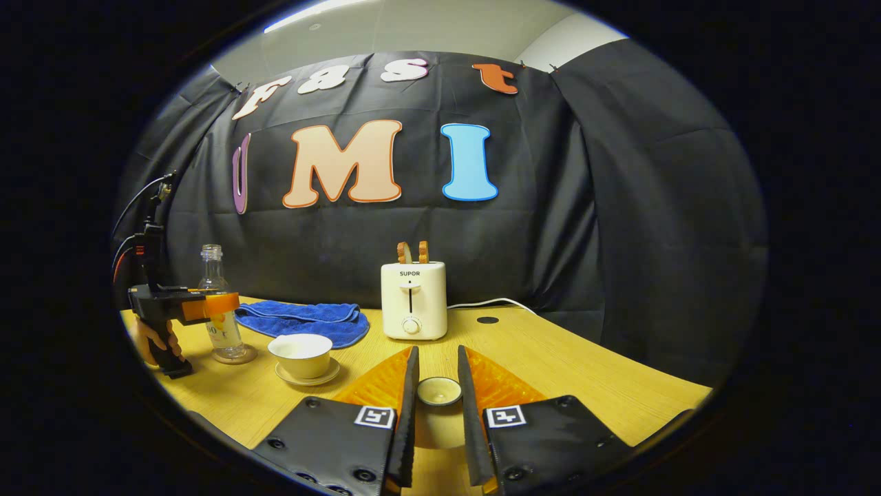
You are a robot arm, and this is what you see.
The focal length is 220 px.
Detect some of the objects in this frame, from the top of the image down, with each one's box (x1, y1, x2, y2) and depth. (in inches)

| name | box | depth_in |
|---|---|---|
| orange letter | [283, 120, 402, 208] | 23.5 |
| blue letter | [440, 123, 498, 201] | 25.1 |
| white toaster | [381, 261, 447, 340] | 15.9 |
| blue towel | [235, 300, 369, 349] | 17.8 |

